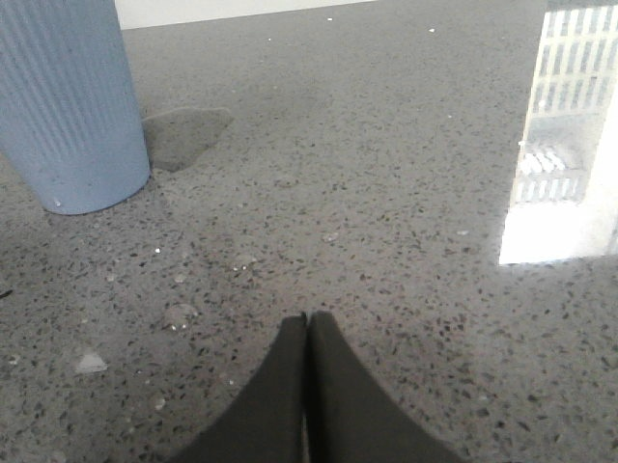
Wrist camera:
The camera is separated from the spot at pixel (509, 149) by 10 inches.
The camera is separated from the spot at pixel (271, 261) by 8 inches.
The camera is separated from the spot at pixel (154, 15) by 20 inches.
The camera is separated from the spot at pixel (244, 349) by 7 inches.
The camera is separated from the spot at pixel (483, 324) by 7 inches.
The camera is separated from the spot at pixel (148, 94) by 14 inches.
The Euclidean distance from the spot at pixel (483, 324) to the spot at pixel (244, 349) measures 3 inches.
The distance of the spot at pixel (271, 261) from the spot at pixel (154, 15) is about 16 inches.
